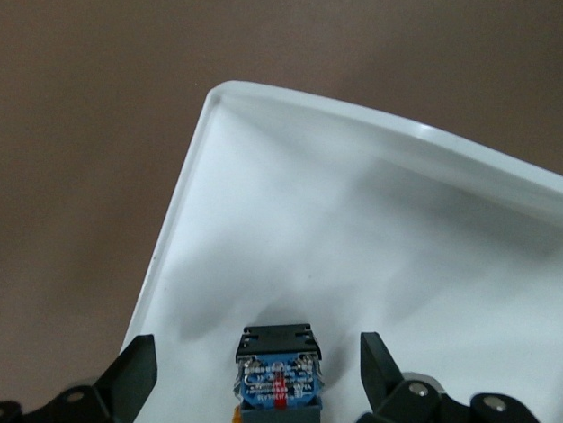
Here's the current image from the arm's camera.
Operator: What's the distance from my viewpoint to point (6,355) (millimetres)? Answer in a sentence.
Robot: The depth of point (6,355) is 376 mm.
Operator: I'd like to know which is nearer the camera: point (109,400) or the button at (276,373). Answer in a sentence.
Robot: Comparing how far point (109,400) and the button at (276,373) are from the camera, the nearer is point (109,400).
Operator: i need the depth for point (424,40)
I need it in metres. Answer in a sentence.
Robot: The camera sees point (424,40) at a depth of 0.36 m.
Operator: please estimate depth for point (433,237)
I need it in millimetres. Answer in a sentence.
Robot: Point (433,237) sits 172 mm from the camera.
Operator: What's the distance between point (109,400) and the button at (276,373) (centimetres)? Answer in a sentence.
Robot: The distance of point (109,400) from the button at (276,373) is about 7 cm.
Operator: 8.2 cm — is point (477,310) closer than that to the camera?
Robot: no
